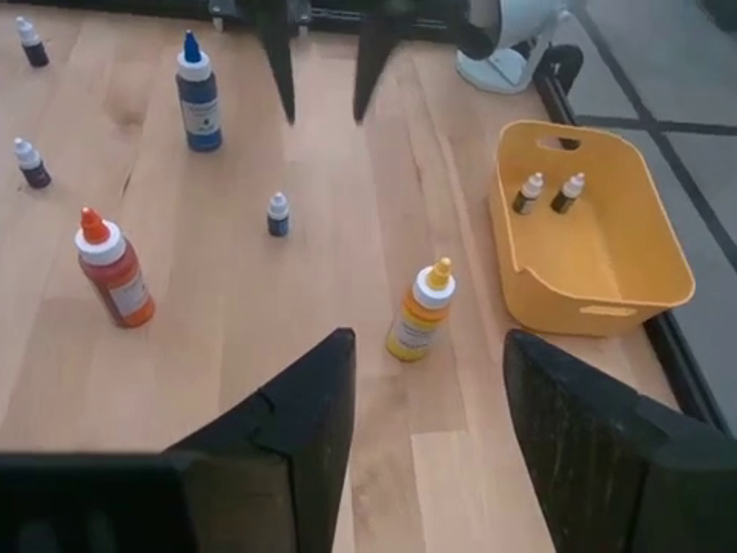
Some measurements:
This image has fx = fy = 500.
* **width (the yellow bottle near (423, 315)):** 1.3 inches
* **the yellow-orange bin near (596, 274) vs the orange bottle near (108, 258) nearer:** the orange bottle
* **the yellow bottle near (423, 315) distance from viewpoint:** 13.8 inches
